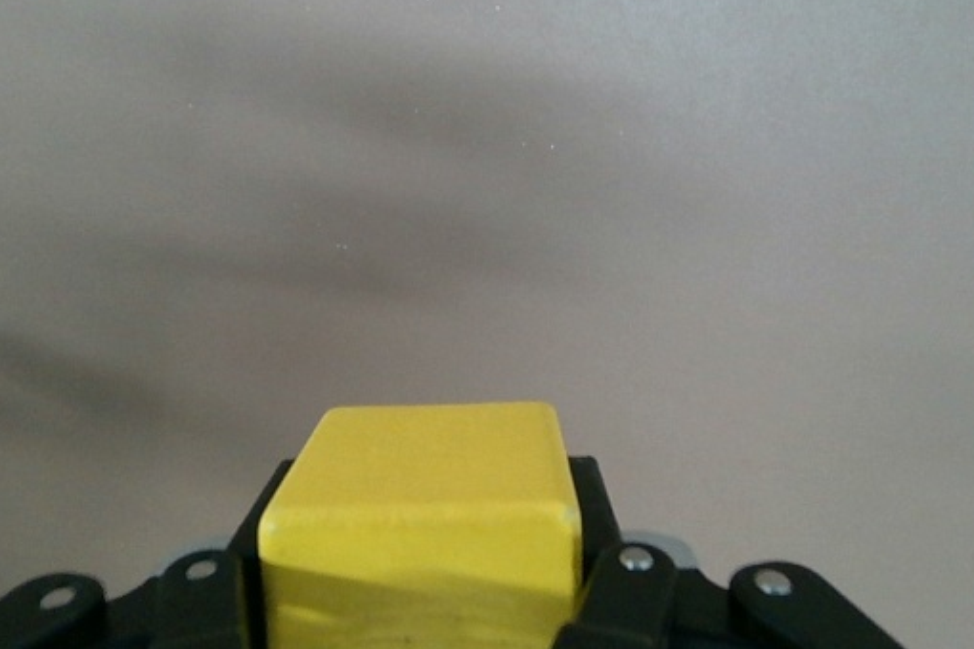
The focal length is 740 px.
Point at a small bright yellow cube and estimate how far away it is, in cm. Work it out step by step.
Location: (420, 531)
Endpoints: (259, 540), (580, 540)
Apparent size = 580 - 259 = 321 px
Real size: about 5.2 cm
Depth = focal length * real size / apparent size = 740 * 5.2 / 321 = 12.0 cm
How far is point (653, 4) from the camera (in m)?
0.388
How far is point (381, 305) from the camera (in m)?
0.445
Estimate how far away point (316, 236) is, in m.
0.438
